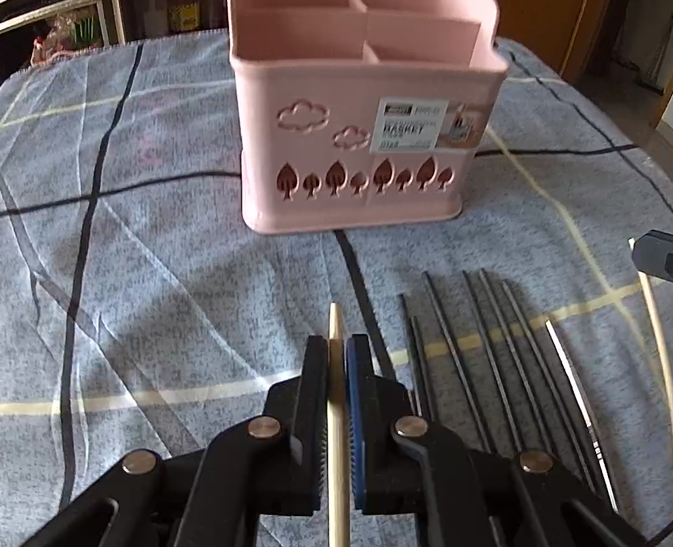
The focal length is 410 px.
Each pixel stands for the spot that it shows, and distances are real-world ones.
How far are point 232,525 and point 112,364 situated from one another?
0.155m

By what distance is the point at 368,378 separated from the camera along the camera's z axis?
10.1cm

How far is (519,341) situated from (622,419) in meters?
0.083

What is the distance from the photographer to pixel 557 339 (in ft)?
0.685

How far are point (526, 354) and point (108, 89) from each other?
442 millimetres

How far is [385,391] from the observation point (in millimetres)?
98

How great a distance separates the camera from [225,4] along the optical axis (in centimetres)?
116.9

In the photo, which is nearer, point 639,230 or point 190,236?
point 190,236

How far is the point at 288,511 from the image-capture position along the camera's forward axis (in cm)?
7.1

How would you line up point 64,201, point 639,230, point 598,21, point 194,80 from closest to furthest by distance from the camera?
1. point 64,201
2. point 639,230
3. point 194,80
4. point 598,21

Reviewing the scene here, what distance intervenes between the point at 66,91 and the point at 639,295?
574 millimetres

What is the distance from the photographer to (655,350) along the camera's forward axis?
205mm

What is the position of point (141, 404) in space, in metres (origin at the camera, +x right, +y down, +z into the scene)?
(-0.092, 0.064, 0.170)

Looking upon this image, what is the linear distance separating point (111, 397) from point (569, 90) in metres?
0.583

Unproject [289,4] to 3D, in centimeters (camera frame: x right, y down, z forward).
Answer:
(-2.9, -16.6, 21.0)

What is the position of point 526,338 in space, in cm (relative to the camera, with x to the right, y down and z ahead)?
(10.8, 3.8, 21.0)

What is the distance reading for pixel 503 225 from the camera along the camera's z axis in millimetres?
261

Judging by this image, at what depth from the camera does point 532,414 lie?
0.183m

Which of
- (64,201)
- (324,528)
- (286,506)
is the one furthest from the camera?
(64,201)

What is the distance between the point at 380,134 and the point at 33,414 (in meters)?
0.238

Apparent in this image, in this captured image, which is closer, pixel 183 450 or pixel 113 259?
pixel 183 450

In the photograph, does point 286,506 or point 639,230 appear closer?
point 286,506

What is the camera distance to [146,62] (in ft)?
1.250
